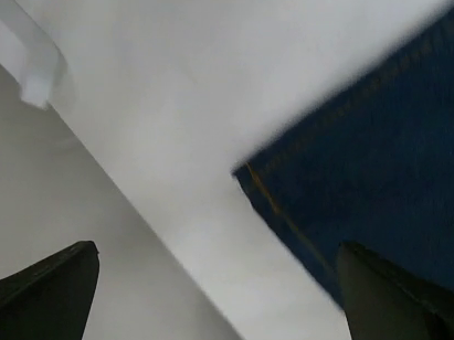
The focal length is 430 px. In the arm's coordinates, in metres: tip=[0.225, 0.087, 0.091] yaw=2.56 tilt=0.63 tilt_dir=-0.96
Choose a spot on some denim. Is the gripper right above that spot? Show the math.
Denim: at (442, 163)
Spot straight below the gripper: (311, 152)
Offset right in the image ≈ 0.054 m
Offset up in the image ≈ 0.013 m (measured parallel to the ground, though from here the point appears below the landing spot)
Image right, in the arm's axes = (cos(yaw), sin(yaw)) = (cos(2.56), sin(2.56)) = (-0.836, 0.549)
Image up, in the arm's axes = (-sin(yaw), cos(yaw)) = (-0.549, -0.836)
Move = offset right × image right + offset up × image up = 0.054 × (-0.836, 0.549) + 0.013 × (-0.549, -0.836) = (-0.052, 0.019) m
Target = tip + move = (0.225, 0.087) + (-0.052, 0.019) = (0.173, 0.106) m
Length of the move = √((-0.052)² + 0.019²) = 0.055 m
Lined up (within 0.02 m)? 0.055 ≥ 0.02, so no
